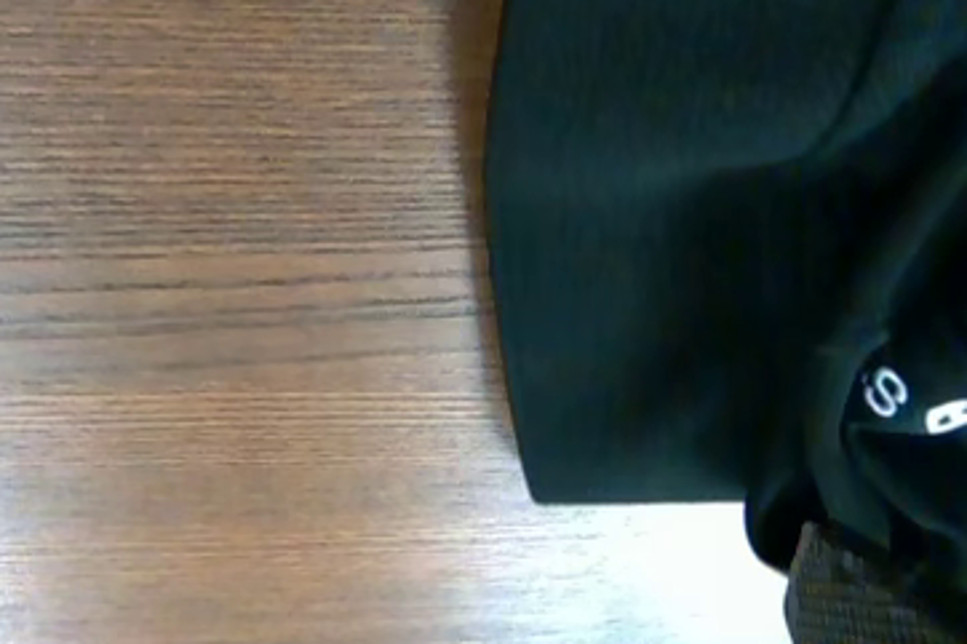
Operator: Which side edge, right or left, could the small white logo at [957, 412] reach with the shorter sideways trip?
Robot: Right.
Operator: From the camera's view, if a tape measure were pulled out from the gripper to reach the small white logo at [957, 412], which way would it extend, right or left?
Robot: Right.
